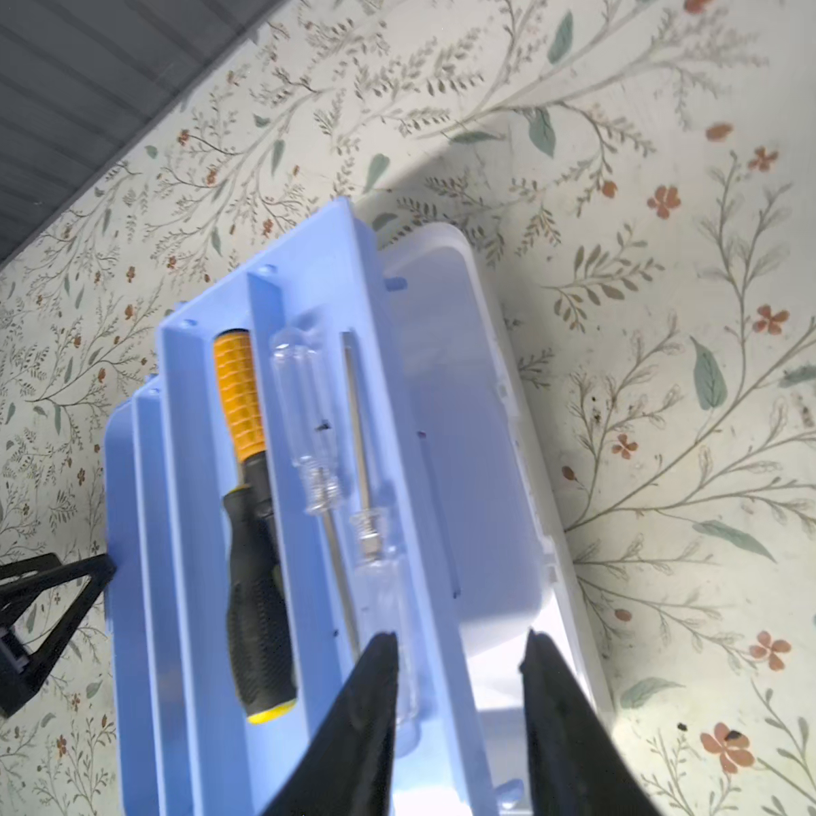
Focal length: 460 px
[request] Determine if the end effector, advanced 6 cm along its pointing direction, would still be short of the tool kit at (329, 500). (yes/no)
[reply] yes
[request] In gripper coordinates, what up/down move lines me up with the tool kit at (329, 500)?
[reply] The TCP, moving up or down in the gripper's frame to center on the tool kit at (329, 500), needs to go 0.044 m down.
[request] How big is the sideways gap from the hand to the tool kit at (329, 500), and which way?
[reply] Roughly 0.058 m left for the tool kit at (329, 500).
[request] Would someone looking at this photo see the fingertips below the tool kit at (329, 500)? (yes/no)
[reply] Yes.
